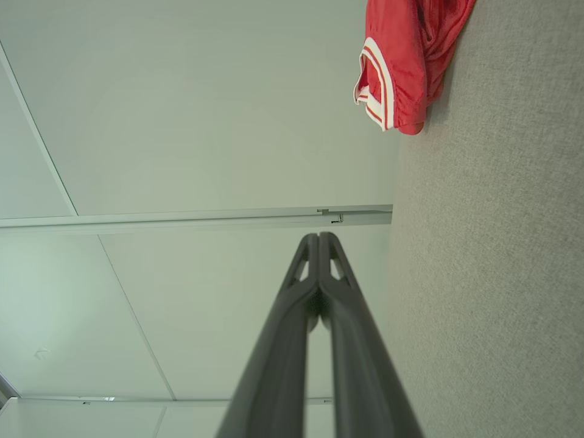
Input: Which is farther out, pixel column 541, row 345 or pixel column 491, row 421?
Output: pixel column 491, row 421
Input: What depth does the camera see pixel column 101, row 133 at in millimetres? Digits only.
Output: 777
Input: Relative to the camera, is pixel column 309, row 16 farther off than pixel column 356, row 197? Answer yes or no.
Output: no
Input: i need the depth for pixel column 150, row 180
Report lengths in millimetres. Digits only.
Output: 838
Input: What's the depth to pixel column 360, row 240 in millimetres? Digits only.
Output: 903
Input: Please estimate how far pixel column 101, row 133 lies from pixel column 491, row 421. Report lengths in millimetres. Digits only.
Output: 927
